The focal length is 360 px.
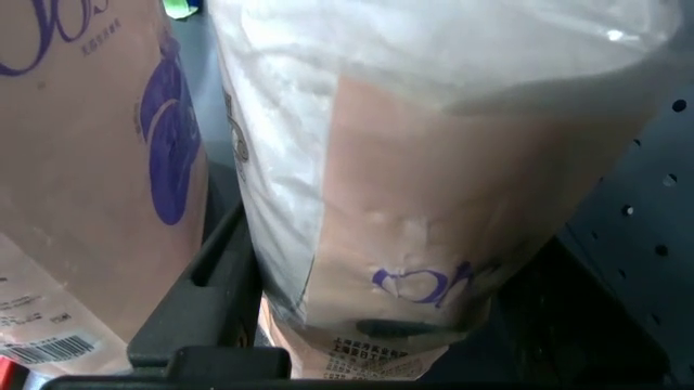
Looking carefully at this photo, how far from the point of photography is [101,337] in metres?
0.13

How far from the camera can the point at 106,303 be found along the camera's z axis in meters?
0.13

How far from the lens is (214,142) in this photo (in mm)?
280

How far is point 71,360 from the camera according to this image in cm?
13.8

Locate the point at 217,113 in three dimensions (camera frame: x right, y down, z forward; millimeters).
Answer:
(-110, -69, 302)

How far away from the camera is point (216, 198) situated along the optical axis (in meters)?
0.24

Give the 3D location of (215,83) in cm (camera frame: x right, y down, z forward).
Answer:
(-12.1, -10.2, 32.7)

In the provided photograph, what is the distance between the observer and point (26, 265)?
3.66 inches

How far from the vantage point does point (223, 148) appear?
276 millimetres

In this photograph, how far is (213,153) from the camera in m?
0.27

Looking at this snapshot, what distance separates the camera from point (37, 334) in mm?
115

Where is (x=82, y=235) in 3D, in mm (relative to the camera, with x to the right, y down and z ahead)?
(-81, 13, 108)
